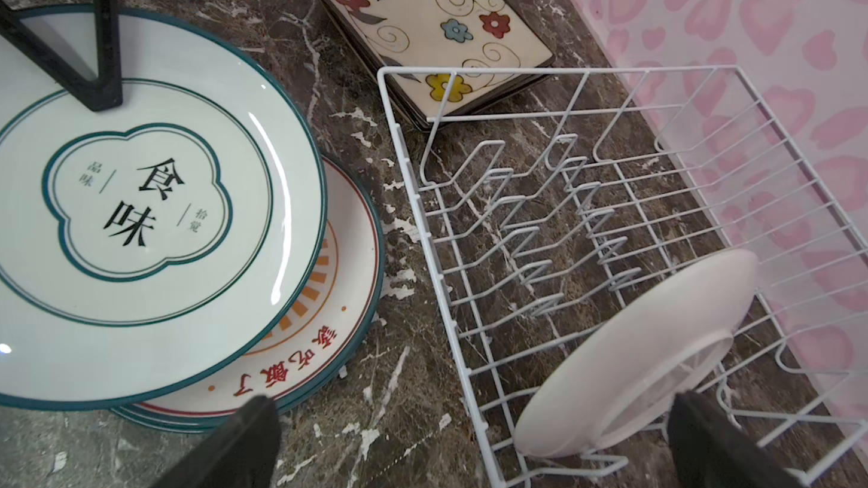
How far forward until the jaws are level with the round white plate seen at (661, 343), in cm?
9.8 centimetres.
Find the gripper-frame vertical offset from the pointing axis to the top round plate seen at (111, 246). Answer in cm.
Down 3.9 centimetres.
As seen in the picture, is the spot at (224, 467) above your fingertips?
No.
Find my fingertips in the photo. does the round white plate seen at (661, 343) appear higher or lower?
Higher.
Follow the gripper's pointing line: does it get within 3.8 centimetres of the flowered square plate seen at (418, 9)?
No.
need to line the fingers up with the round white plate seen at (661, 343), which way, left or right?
Right.
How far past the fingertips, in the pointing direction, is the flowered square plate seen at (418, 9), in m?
0.434 metres.
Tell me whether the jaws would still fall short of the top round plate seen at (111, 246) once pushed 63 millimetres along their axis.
Yes.
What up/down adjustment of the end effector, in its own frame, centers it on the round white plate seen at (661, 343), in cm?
Down 8.0 centimetres.
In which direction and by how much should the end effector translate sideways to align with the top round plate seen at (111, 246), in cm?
Left 20.2 centimetres.
